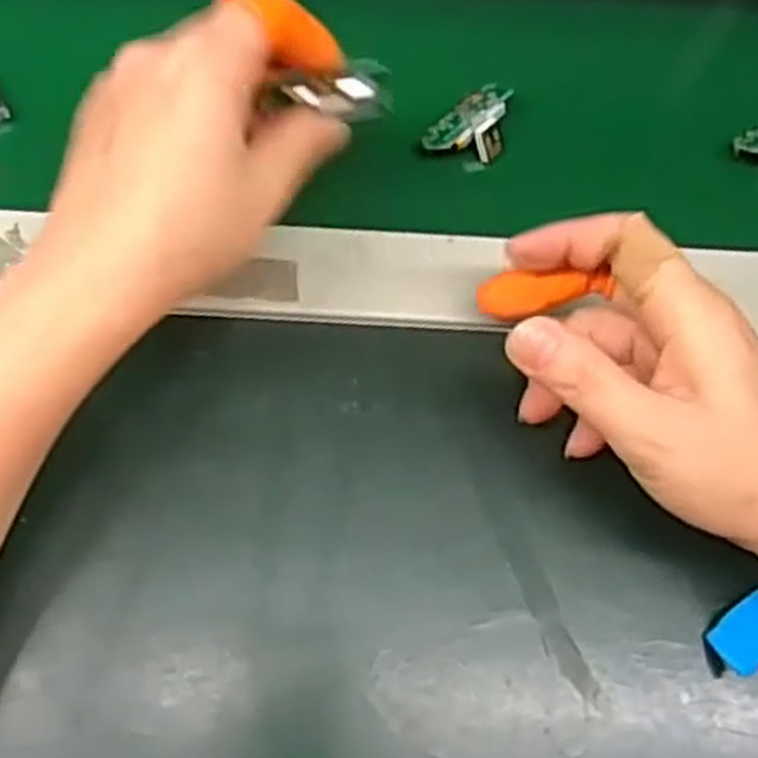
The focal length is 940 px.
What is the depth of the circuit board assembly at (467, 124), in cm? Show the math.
Endpoints: (424, 133), (502, 149)
Physical span: about 3.5 cm
Span in pixels = sqrt((502 - 424)^2 + (149 - 133)^2) = 80 px
Depth = focal length * physical span / span in pixels = 940 * 3.5 / 80 = 41.1 cm
